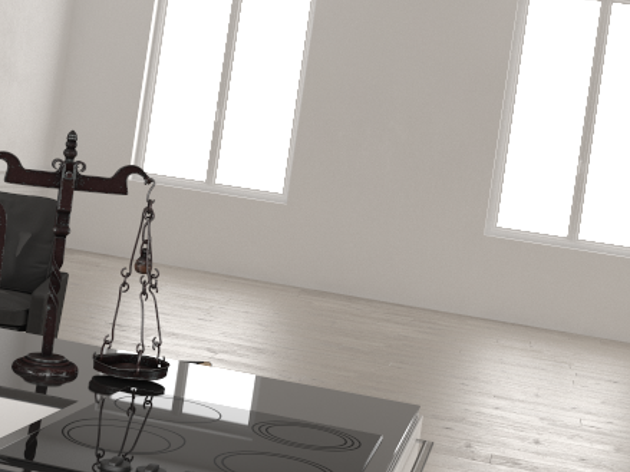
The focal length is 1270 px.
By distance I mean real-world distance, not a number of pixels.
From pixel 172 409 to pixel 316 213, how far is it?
427 inches

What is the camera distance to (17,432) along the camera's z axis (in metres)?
2.04

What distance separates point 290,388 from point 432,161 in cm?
1031

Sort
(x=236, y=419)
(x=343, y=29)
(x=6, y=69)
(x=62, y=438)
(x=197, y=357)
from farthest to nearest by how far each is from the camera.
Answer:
(x=343, y=29)
(x=6, y=69)
(x=197, y=357)
(x=236, y=419)
(x=62, y=438)

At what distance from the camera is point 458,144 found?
12.9 meters

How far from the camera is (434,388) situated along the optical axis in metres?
8.35

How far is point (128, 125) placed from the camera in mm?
13489

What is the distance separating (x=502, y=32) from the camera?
41.9ft

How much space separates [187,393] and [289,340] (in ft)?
22.6

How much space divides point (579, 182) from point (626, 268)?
0.97 meters

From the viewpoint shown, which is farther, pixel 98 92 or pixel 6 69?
pixel 98 92

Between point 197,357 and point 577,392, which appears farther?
point 577,392

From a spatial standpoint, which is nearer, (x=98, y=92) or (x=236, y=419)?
(x=236, y=419)

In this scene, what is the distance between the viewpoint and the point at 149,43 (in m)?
13.5

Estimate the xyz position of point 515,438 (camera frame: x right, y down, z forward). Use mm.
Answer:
(1105, 1108, 7131)

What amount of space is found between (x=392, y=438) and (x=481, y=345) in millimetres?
8501

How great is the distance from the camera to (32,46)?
12.6 meters

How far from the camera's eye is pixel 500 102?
12.8 m

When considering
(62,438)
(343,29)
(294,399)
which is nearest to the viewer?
(62,438)

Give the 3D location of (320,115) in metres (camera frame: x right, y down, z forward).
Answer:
(0.06, -1.25, 13.13)

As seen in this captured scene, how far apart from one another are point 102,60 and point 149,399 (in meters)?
11.5

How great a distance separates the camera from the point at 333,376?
26.9 ft

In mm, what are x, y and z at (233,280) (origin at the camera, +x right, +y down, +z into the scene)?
(-830, 444, 12888)
